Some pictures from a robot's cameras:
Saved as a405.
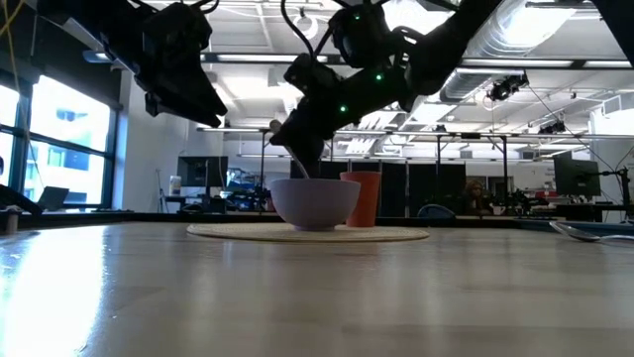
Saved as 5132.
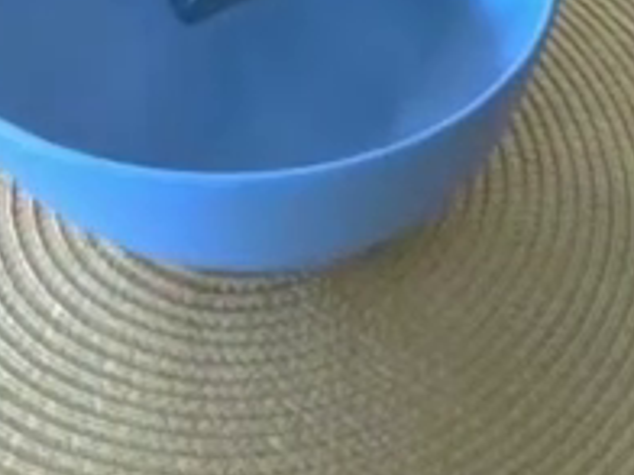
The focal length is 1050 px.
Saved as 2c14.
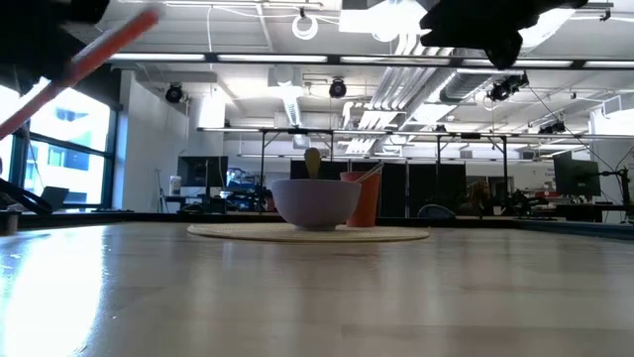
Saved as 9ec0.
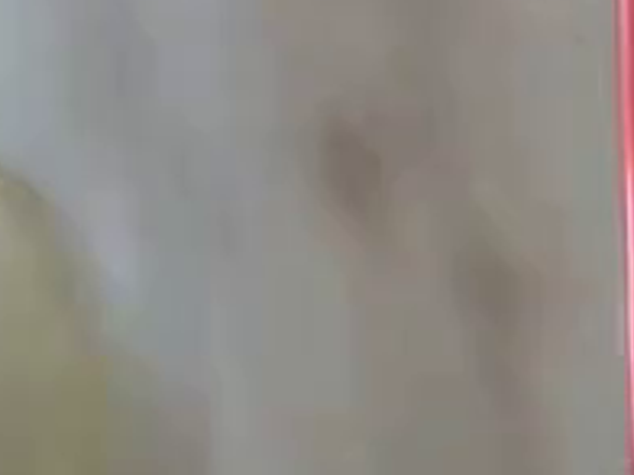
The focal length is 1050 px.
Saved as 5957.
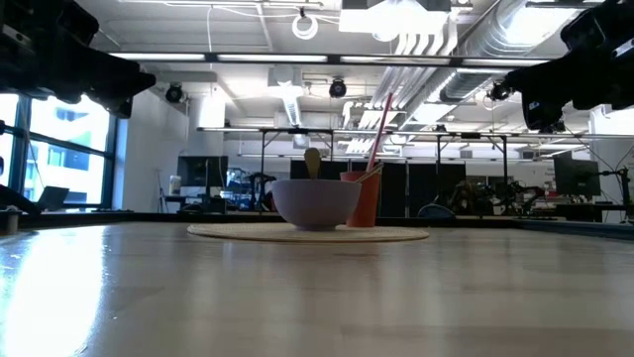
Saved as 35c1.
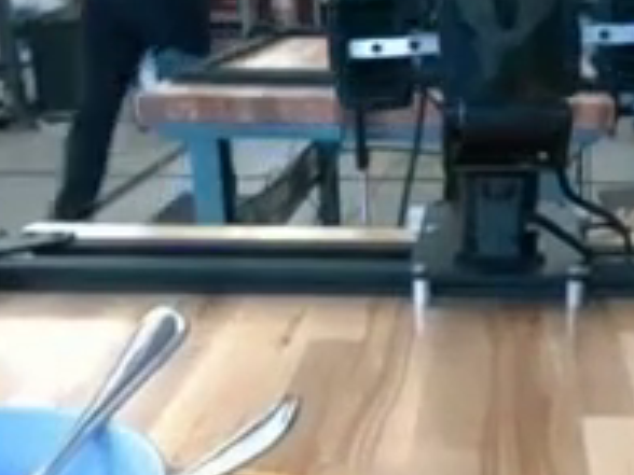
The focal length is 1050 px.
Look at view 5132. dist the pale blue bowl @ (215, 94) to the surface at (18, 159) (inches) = 3.5
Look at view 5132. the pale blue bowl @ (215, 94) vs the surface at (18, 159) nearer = surface at (18, 159)
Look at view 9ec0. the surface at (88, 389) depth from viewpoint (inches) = 12.7
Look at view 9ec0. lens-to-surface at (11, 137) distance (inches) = 15.6
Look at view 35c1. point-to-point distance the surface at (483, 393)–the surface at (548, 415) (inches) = 1.9
